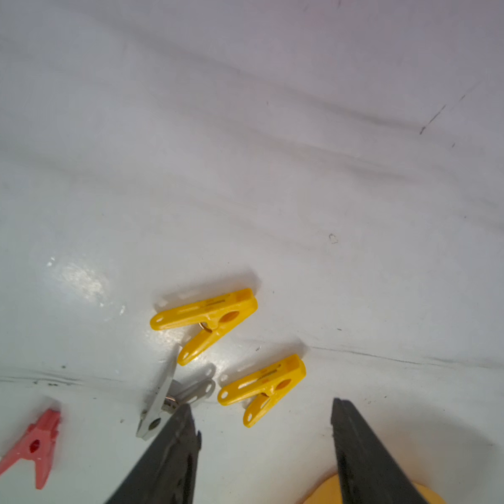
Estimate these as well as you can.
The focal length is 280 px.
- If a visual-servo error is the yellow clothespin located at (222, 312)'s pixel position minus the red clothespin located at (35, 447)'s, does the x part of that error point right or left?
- Right
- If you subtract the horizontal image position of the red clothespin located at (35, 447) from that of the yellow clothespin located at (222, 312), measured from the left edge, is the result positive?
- Yes
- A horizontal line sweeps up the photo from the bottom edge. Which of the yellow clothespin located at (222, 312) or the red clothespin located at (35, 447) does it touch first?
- The red clothespin
